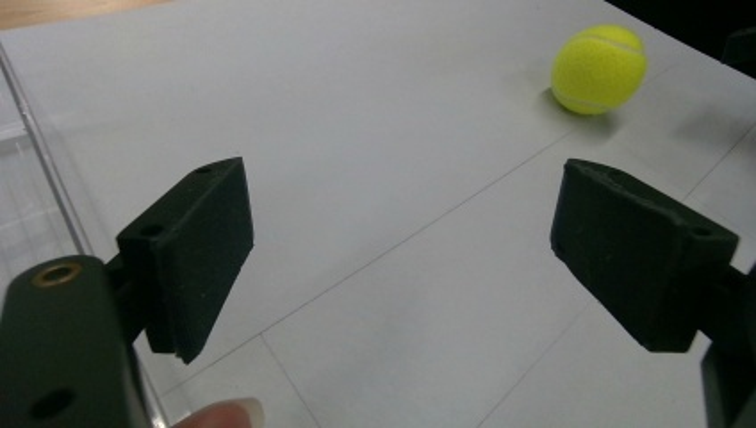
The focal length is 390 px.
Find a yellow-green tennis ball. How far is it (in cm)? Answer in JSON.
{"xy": [599, 63], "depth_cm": 28.2}
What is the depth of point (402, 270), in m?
0.210
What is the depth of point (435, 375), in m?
0.180
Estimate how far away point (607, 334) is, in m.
0.208
